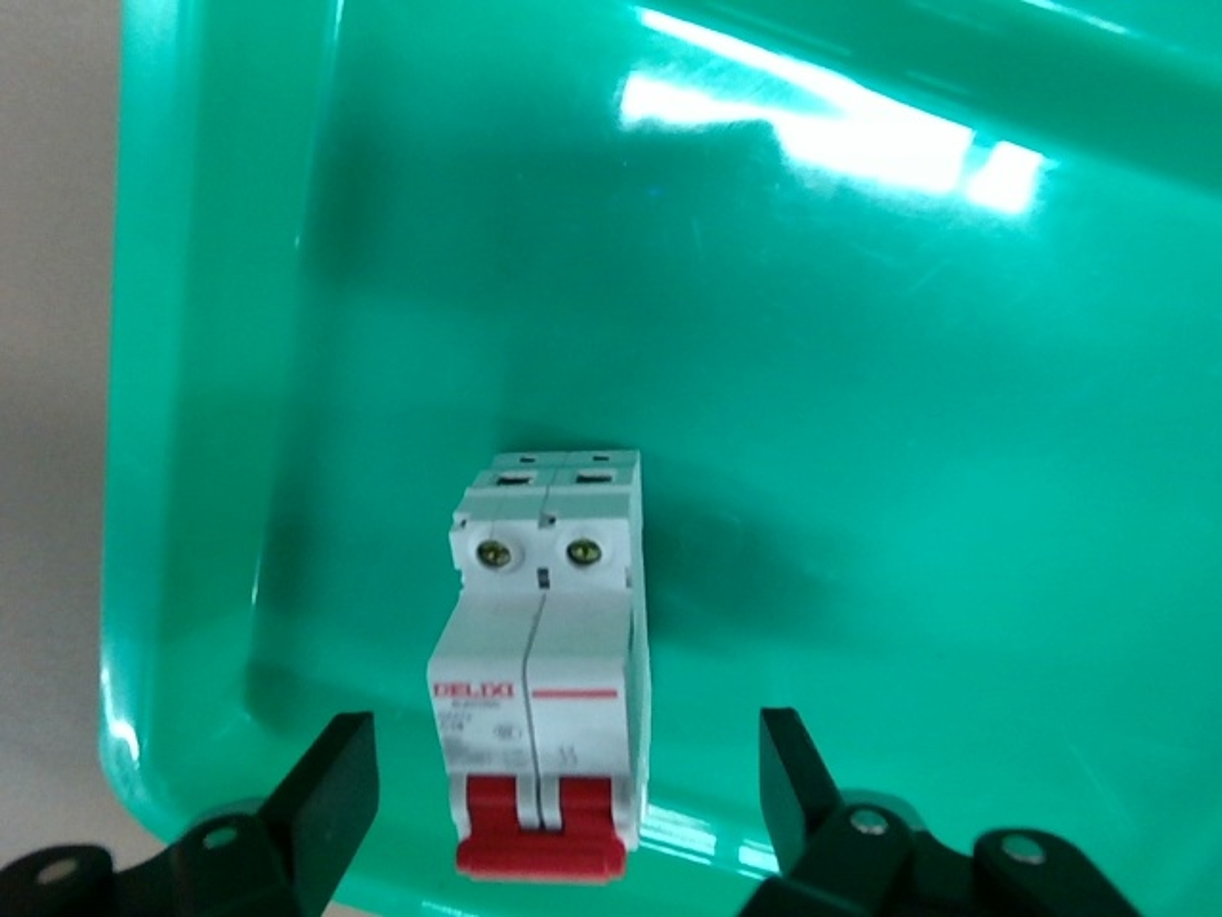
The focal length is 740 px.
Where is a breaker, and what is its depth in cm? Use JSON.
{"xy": [541, 658], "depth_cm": 13.3}
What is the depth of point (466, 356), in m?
0.17
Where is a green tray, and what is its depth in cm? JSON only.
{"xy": [871, 262], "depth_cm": 16.0}
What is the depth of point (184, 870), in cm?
9.9
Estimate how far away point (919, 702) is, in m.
0.20
